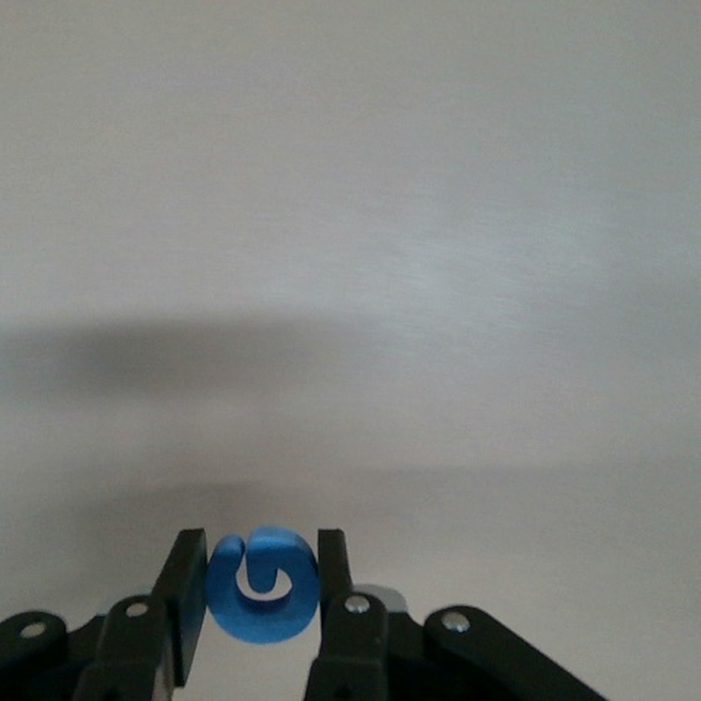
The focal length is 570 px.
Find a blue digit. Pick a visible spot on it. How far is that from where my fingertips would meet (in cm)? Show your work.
Where the fingertips would meet: at (260, 558), depth ≈ 16.4 cm
Blue digit: at (257, 621), depth ≈ 14.4 cm
Ahead = object depth - fingertip depth = 14.4 - 16.4 = -2.0 cm
Right of the fingertips ≈ 0.1 cm
Down from the fingertips ≈ 0.9 cm
Distance = √(ahead² + right² + down²) = √((-2.0)² + 0.1² + 0.9²) = 2.2 cm
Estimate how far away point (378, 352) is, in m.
0.221
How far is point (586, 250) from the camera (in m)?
0.220
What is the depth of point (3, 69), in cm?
21.1
